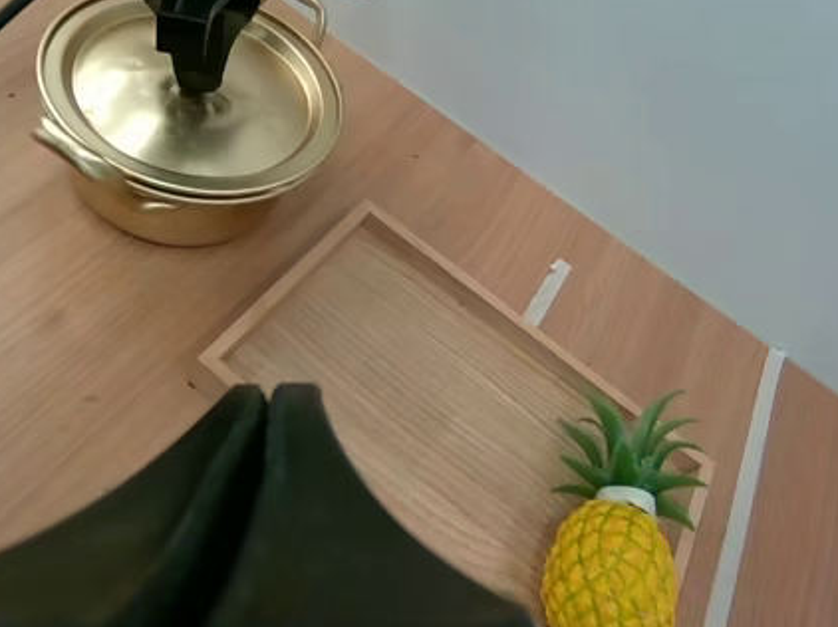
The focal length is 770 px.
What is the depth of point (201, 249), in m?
0.453
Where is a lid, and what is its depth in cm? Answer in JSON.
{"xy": [251, 137], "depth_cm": 42.2}
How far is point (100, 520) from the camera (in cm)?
6.9
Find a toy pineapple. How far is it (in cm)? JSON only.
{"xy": [608, 586], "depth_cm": 33.7}
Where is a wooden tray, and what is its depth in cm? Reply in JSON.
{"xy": [449, 395], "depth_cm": 43.4}
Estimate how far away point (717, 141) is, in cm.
50.0
